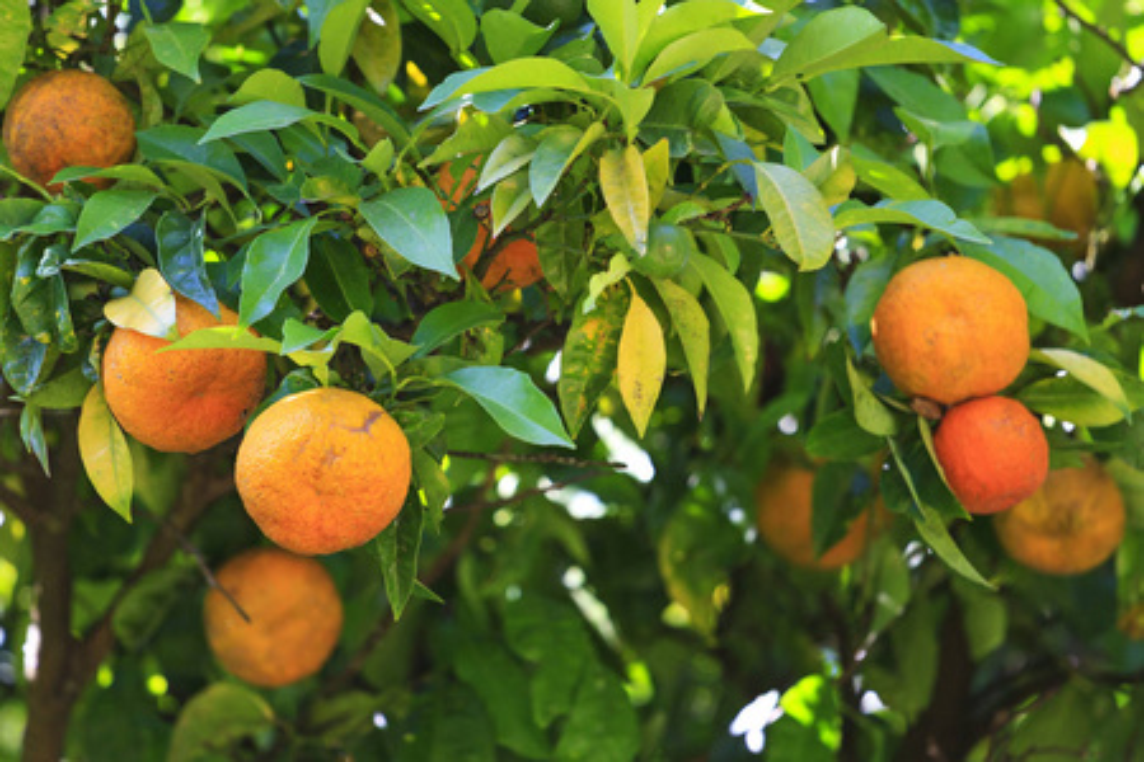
Comparing the real dimensions of the citrus fruit cluster at [964, 374] and the pointed green leaf at [733, 313], the bigger is the citrus fruit cluster.
Comparing the green leaf at [509, 80] with the thin twig at [537, 458], the nearer to the camera is the green leaf.
Going by longest dimension, the larger of the yellow leaf at [641, 361] and the thin twig at [537, 458] is the thin twig.
The width across the orange fruit at [324, 471] works out to 72 millimetres.
Out of the citrus fruit cluster at [964, 374] and the orange fruit at [324, 471], the one further from the camera is the citrus fruit cluster.
